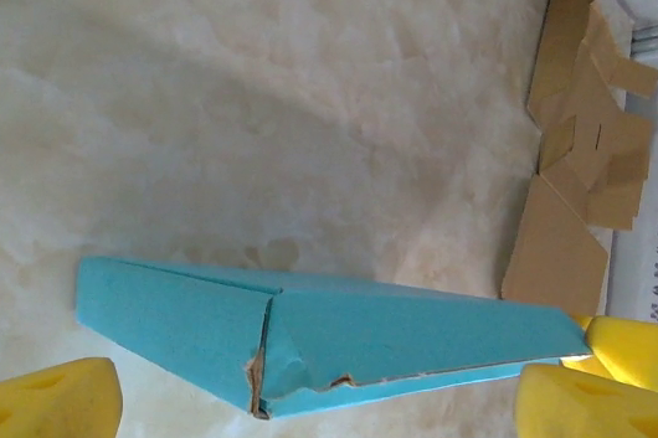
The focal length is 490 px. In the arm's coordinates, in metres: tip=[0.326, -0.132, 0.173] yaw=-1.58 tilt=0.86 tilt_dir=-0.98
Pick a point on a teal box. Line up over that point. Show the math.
Teal box: pixel (278, 343)
Going straight down, the gripper lands at: (57, 281)
Offset right in the picture ≈ 0.009 m
Offset up in the picture ≈ 0.002 m
Picture right, in the arm's axes = (cos(yaw), sin(yaw)) = (cos(-1.58), sin(-1.58)) = (-0.009, -1.000)
Picture up, in the arm's axes = (-sin(yaw), cos(yaw)) = (1.000, -0.009)
Move = offset right * picture right + offset up * picture up = 0.009 * (-0.009, -1.000) + 0.002 * (1.000, -0.009) = (0.002, -0.009) m
New position = tip + move = (0.326, -0.132) + (0.002, -0.009) = (0.328, -0.141) m
Distance to move = sqrt(0.002^2 + (-0.009)^2) = 0.009 m
Lined up before moving (within 0.02 m)? 0.009 < 0.02, so yes
